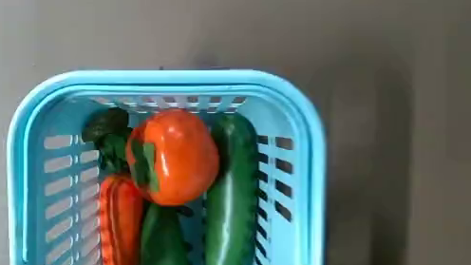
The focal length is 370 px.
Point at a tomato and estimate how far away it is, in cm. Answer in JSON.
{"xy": [172, 156], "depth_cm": 29.7}
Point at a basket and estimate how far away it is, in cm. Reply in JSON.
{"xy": [28, 176], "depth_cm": 23.7}
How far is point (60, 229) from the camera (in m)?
0.28
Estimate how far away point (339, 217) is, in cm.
37.8
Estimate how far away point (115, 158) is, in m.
0.36
